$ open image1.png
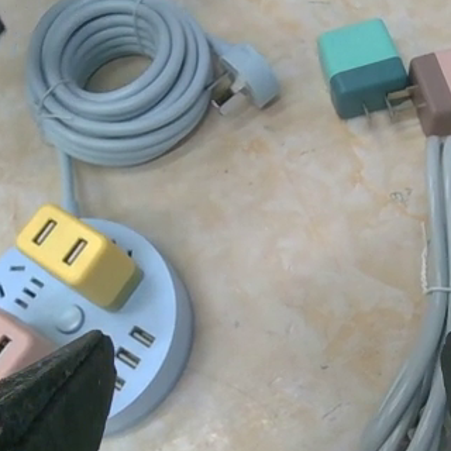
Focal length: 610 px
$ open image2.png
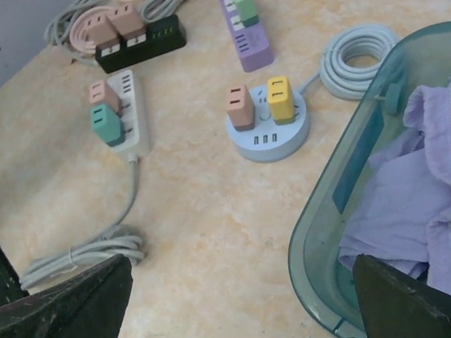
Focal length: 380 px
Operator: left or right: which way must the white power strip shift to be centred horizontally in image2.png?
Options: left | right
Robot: right
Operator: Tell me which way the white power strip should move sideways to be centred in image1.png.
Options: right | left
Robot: right
